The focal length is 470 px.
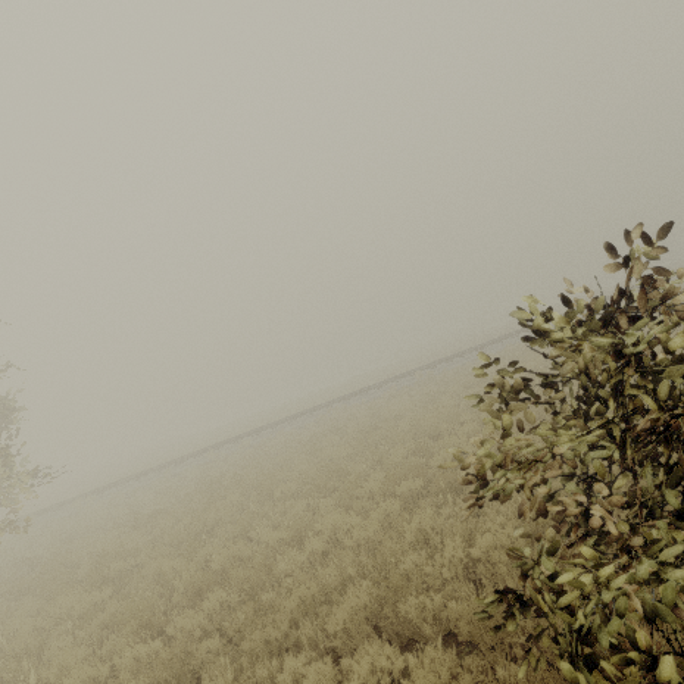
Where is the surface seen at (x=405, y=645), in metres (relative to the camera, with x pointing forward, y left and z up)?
(5.22, -0.69, -3.25)

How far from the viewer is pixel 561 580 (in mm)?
2243

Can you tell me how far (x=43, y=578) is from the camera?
12.0m

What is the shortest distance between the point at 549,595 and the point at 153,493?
2151 cm

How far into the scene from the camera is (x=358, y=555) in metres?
6.76

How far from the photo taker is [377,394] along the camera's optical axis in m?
26.1

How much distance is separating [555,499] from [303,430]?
20741mm

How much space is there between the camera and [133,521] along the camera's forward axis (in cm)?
1637

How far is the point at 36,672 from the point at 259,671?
4679 millimetres

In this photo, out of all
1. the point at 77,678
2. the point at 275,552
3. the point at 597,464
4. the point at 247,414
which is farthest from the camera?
the point at 247,414

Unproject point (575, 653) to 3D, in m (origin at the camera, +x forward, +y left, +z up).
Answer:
(2.23, -1.09, -1.45)

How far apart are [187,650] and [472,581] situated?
3799 millimetres

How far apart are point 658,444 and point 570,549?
1.01 meters

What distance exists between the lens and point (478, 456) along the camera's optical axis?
134 inches

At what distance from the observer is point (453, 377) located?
866 inches

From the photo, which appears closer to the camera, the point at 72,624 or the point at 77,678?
the point at 77,678

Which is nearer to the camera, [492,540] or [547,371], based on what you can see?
[492,540]

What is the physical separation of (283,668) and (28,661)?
15.6 feet

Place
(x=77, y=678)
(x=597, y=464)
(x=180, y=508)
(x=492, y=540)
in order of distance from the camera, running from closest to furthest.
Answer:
(x=597, y=464) → (x=492, y=540) → (x=77, y=678) → (x=180, y=508)

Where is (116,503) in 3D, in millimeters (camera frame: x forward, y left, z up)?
(20672, 9456, -6799)

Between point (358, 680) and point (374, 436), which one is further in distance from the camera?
point (374, 436)

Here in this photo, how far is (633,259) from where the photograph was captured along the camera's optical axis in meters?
2.90

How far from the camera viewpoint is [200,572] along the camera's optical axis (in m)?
8.46
